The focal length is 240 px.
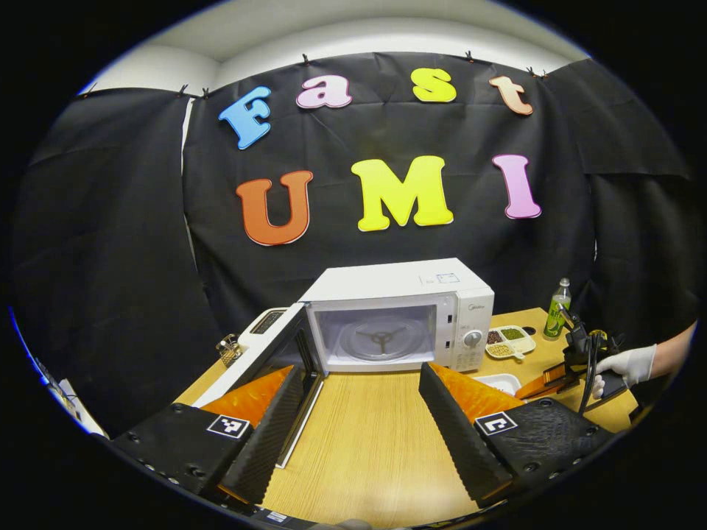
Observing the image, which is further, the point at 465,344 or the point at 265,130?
the point at 265,130

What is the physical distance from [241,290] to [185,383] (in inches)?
23.20

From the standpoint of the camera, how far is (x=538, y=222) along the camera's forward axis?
0.729m

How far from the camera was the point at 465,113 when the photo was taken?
69.0 centimetres

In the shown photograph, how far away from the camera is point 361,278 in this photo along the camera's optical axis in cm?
60.0

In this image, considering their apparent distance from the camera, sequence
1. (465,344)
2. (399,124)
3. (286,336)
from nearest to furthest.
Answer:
(286,336) → (465,344) → (399,124)

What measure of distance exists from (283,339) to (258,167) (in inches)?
30.89

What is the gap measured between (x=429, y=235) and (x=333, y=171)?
0.451 m

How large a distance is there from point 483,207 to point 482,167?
185mm

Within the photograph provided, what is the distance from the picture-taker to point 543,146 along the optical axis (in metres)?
0.633

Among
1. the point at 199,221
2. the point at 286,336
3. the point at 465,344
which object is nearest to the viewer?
the point at 286,336

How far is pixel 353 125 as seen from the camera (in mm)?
771

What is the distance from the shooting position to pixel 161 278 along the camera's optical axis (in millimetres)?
716

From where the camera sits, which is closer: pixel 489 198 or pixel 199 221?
pixel 489 198

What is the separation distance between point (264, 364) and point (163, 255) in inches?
31.11

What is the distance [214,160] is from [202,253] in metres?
0.461

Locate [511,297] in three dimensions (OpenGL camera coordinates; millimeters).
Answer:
(660, -150, -819)

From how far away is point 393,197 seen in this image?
821 millimetres

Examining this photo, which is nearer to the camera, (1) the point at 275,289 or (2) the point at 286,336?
(2) the point at 286,336

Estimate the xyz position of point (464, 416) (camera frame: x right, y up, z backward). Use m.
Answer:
(0.048, -0.076, -0.075)

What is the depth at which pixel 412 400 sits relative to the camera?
0.429 metres

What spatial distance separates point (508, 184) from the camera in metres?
0.723

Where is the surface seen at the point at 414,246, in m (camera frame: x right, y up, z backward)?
(0.225, 0.080, -0.849)
